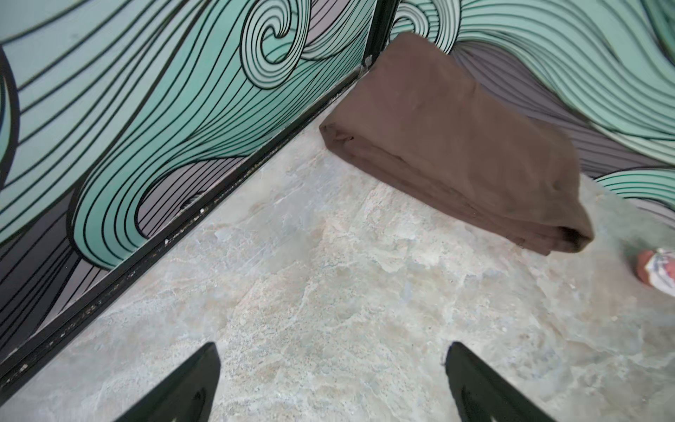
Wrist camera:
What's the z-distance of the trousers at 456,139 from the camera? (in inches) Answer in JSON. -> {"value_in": 13.0}
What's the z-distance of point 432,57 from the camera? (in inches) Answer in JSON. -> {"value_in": 14.6}
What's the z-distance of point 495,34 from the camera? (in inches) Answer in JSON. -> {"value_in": 14.6}
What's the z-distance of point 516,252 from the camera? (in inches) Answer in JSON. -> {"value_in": 12.0}
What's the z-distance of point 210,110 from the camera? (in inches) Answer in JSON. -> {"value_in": 10.0}
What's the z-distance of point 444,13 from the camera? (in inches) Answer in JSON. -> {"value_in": 15.4}
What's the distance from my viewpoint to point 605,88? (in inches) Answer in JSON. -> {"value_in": 13.4}
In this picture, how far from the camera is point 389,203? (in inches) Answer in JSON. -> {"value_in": 12.0}
